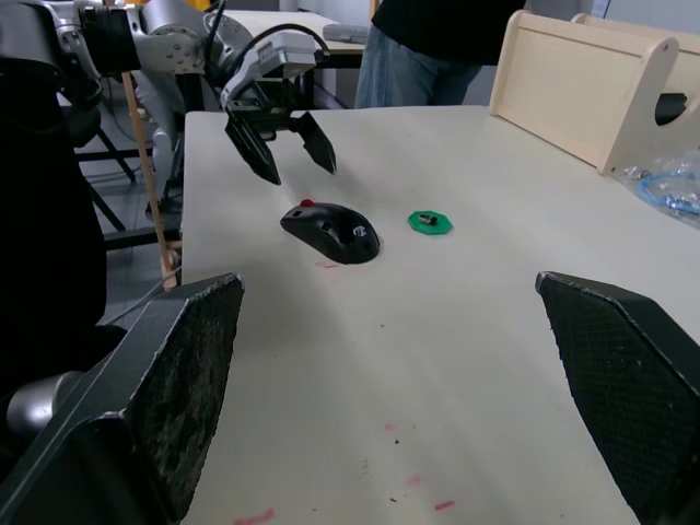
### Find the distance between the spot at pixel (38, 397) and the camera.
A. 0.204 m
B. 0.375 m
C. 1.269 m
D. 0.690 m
B

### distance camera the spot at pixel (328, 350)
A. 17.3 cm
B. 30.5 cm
B

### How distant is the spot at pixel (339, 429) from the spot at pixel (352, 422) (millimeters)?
9 mm

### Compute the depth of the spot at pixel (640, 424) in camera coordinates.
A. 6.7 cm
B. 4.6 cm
A

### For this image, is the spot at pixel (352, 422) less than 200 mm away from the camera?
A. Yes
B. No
B

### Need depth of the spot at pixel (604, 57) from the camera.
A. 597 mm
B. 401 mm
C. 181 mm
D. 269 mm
A

